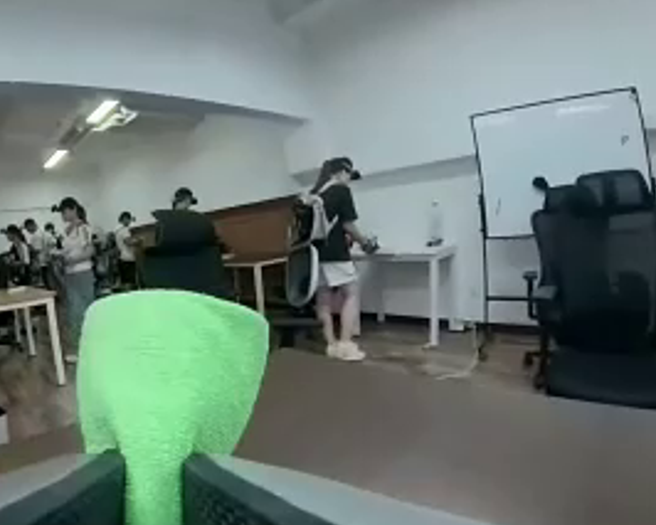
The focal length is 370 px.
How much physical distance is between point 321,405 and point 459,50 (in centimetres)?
334.5

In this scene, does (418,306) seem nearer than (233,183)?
Yes

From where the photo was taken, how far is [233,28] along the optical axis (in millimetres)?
2963

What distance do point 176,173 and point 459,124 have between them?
3.728 m

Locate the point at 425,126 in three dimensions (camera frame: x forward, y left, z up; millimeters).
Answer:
(3351, -879, 1139)

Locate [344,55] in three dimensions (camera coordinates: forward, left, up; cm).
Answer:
(358.0, -27.0, 199.3)

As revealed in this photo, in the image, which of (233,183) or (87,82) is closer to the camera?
(87,82)

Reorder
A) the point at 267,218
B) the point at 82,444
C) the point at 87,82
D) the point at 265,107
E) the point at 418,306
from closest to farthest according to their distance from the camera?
1. the point at 82,444
2. the point at 87,82
3. the point at 265,107
4. the point at 418,306
5. the point at 267,218

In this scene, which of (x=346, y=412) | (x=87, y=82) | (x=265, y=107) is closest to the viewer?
(x=346, y=412)

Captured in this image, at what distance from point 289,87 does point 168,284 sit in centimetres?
293.3

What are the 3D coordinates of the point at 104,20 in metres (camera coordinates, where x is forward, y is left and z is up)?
(1.964, 1.345, 1.706)

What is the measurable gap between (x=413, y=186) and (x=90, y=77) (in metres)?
2.790

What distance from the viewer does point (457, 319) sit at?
3.481 meters

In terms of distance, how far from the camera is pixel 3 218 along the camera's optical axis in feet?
12.456

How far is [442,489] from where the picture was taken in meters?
0.374

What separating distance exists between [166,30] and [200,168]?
251.3cm

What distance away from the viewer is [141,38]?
7.242 ft

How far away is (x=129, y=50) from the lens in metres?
2.126

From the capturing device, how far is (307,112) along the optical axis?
3.720m

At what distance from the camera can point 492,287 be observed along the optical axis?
3156 millimetres

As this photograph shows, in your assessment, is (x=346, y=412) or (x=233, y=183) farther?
(x=233, y=183)

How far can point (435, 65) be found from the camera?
3186mm

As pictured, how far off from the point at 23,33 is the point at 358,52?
290.9 centimetres
